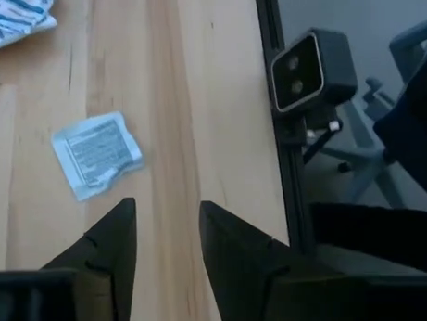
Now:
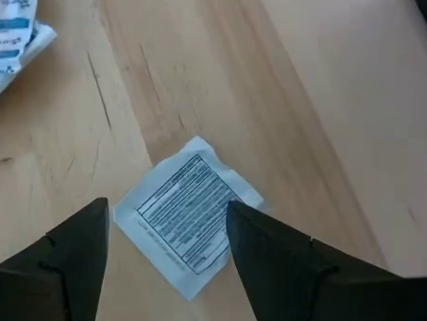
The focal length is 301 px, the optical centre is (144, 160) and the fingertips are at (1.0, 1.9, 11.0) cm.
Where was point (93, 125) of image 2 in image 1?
[59, 84]
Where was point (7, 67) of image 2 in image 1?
[21, 29]
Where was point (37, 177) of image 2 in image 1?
[13, 100]
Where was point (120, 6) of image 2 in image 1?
[101, 24]
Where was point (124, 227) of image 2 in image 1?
[56, 147]
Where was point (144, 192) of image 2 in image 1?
[75, 131]
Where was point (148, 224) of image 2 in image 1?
[70, 150]
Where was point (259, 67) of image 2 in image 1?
[169, 86]
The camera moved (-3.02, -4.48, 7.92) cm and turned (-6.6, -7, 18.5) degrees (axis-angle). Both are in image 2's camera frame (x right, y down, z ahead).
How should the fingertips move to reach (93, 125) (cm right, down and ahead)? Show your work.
Match in image 1: (59, 84)
Lens distortion: small
Without the rotation = (59, 84) rotated by (6.6, 7, -18.5) degrees = (70, 75)
Shift in y = 75 − 125 = -50 px
Pixels from centre = 75 − 160 = -85 px
Depth = (focal length × move down − pixels from centre × move ahead) / shift = (301 × (-4.48) − (-85) × 7.92) / (-50) = (-1348.48 − (-673.2)) / (-50) = -675.28 / (-50) = 13.5 cm
Right of the camera = (x − centre x) × depth / focal length = (93 − 144) × 13.5 / 301 = -2.3 cm
Down from the camera = (y − centre y) × depth / focal length = (125 − 160) × 13.5 / 301 = -1.6 cm
Offset = (right, down, depth) − fingertips = (-2.3, -1.6, 13.5) − (1.0, 1.9, 11.0) = (-3.3, -3.5, 2.5) cm
Would closing now pinch that exact spot? no
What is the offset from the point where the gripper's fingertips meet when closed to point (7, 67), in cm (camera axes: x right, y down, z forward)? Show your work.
Match in image 1: (21, 29)
Lens distortion: small
Without the rotation = (21, 29) rotated by (6.6, 7, -18.5) degrees = (17, 35)
Shift in y = 35 − 67 = -32 px
Pixels from centre = 35 − 160 = -125 px
Depth = (focal length × move down − pixels from centre × move ahead) / shift = (301 × (-4.48) − (-125) × 7.92) / (-32) = (-1348.48 − (-990)) / (-32) = -358.48 / (-32) = 11.2 cm
Right of the camera = (x − centre x) × depth / focal length = (7 − 144) × 11.2 / 301 = -5.1 cm
Down from the camera = (y − centre y) × depth / focal length = (67 − 160) × 11.2 / 301 = -3.5 cm
Offset = (right, down, depth) − fingertips = (-5.1, -3.5, 11.2) − (1.0, 1.9, 11.0) = (-6.1, -5.4, 0.2) cm
Would closing now pinch that exact spot? no
